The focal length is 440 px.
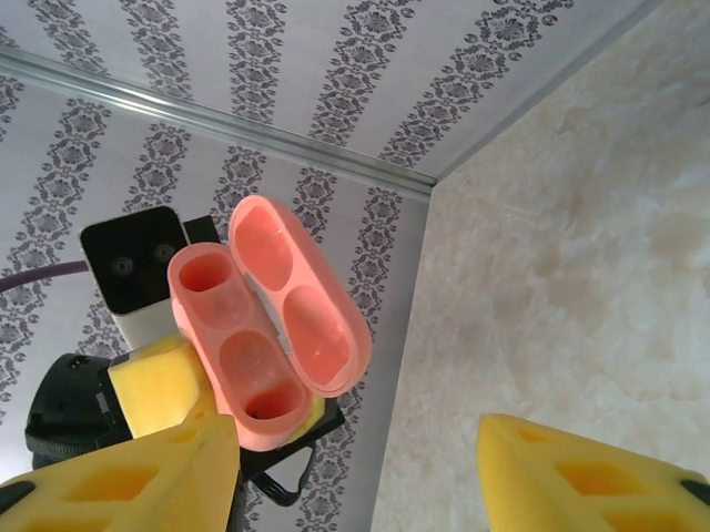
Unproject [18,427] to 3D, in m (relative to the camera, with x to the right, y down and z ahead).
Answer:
(-0.504, 0.235, 0.646)

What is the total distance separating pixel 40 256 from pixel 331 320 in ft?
2.494

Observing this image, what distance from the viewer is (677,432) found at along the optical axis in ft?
0.837

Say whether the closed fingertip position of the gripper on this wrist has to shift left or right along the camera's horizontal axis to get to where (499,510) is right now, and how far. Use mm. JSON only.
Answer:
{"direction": "right", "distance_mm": 26}

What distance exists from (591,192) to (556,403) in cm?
18.4

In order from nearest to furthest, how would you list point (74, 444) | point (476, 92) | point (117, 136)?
point (74, 444), point (476, 92), point (117, 136)

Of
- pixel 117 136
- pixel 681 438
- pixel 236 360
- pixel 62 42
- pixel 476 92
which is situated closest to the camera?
pixel 236 360

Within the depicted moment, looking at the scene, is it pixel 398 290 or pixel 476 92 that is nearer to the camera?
pixel 476 92

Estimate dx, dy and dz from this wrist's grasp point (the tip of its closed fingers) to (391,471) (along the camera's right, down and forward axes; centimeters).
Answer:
(5.3, 26.8, 56.2)

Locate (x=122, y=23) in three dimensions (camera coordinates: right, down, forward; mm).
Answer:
(-313, -332, 580)

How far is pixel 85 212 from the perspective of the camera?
71.1 centimetres

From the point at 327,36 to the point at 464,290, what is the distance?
1.185 feet

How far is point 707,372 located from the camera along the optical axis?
0.247 meters

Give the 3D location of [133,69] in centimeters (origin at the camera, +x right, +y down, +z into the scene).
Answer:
(-34.9, -31.7, 68.0)

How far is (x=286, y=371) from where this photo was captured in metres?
0.115

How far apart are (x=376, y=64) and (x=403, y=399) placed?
48.5cm

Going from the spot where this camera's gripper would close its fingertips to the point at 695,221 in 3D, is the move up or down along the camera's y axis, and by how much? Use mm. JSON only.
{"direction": "up", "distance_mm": 67}

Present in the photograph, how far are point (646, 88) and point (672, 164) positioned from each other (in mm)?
83

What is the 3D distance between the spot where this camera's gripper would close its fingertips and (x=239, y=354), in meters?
0.042

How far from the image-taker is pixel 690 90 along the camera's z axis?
30.4 centimetres

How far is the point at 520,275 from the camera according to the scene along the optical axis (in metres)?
0.453

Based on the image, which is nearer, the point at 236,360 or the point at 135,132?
the point at 236,360

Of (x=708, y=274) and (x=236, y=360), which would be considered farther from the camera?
(x=708, y=274)

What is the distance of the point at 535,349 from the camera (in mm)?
400

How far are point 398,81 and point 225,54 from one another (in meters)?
0.245

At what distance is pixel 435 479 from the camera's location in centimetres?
52.2

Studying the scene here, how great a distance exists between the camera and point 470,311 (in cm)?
53.8
